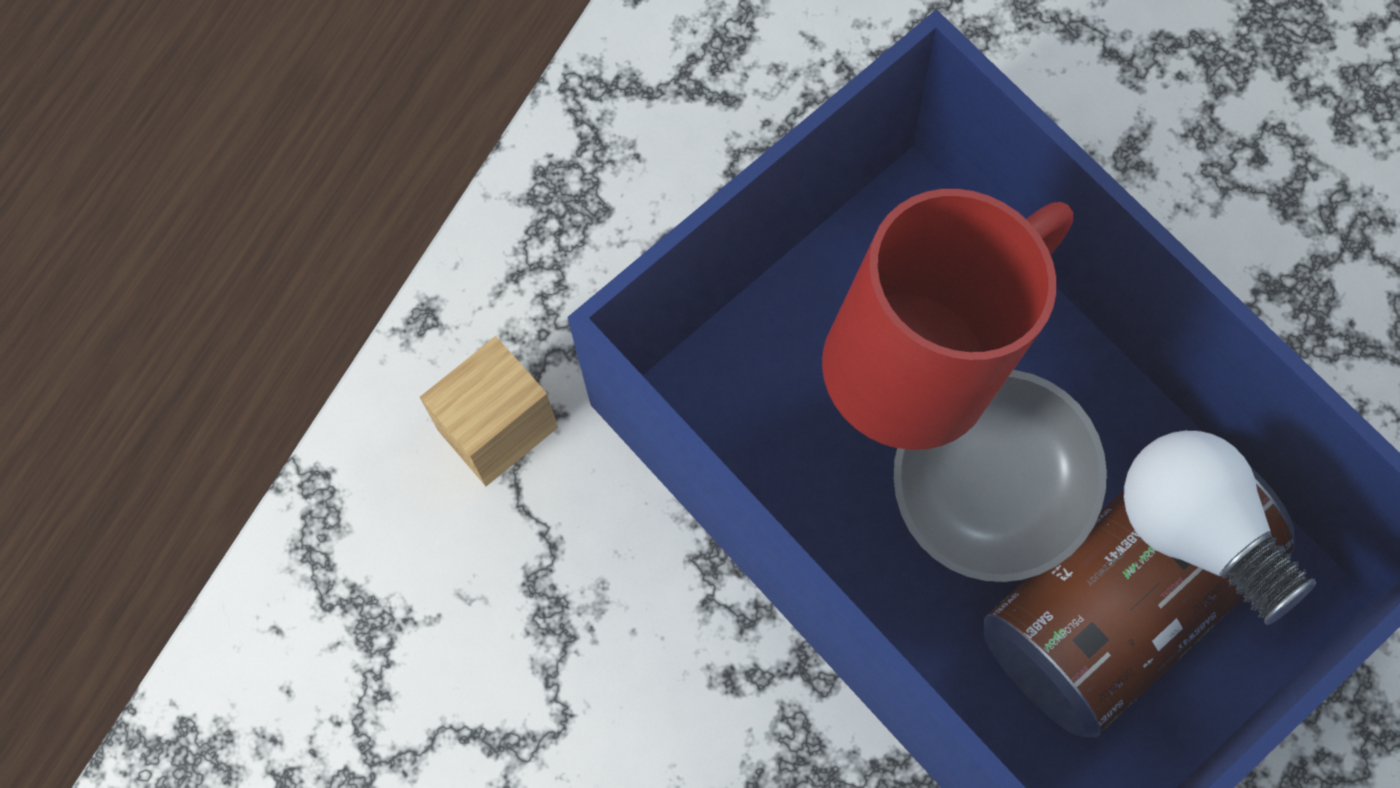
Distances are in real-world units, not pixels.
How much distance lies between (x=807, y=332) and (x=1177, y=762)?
0.809 ft

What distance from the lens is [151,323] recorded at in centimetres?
163.2

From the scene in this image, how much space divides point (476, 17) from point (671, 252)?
98.2 cm

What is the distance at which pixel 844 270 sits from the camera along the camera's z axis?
899 millimetres

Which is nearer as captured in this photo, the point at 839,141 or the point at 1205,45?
the point at 839,141

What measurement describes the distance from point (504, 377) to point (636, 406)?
78 millimetres

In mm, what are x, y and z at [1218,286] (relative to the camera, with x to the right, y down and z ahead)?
(203, -42, 769)

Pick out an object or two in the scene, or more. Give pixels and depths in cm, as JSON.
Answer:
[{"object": "mug", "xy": [952, 300], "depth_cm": 80.6}, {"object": "bowl", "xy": [1007, 485], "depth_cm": 82.4}]

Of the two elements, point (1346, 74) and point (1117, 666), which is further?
point (1346, 74)

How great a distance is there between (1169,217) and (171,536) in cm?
94.9

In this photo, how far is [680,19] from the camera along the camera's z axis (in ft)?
3.09

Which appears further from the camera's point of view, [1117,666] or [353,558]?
[353,558]

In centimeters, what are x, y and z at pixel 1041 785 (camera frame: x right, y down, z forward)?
(14.4, 16.5, 82.9)

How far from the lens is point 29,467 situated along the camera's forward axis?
1598 millimetres

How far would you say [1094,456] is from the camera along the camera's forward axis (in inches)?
31.81

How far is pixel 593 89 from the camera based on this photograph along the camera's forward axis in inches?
36.71

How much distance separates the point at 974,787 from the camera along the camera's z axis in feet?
2.51

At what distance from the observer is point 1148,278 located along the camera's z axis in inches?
31.78
